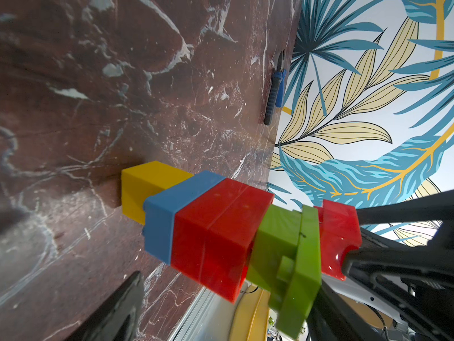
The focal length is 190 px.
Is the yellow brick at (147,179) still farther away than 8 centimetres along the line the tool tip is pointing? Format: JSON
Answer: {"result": false}
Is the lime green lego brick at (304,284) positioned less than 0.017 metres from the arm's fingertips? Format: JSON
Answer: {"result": false}
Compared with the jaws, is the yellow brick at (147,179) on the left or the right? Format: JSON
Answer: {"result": "left"}
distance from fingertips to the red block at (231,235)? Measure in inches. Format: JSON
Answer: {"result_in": 1.0}
